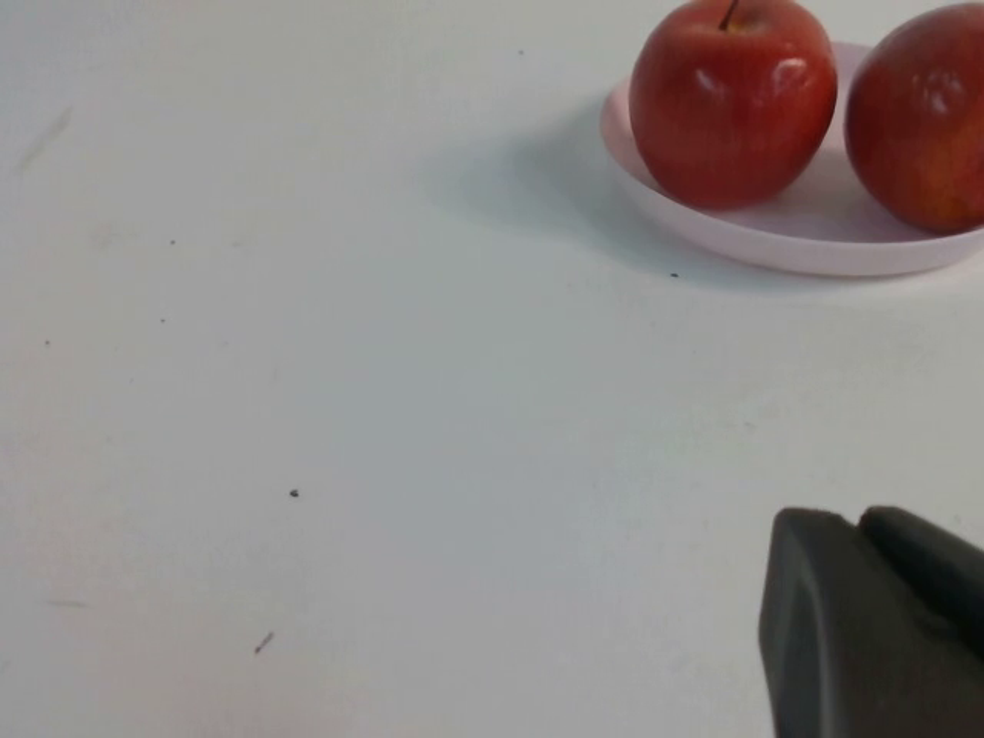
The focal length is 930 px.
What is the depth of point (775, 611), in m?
0.110
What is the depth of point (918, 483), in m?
0.278
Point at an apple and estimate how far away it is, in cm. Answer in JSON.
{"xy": [732, 91], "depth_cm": 34.0}
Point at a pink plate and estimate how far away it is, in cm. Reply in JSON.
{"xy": [824, 226], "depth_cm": 37.7}
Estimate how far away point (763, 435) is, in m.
0.295
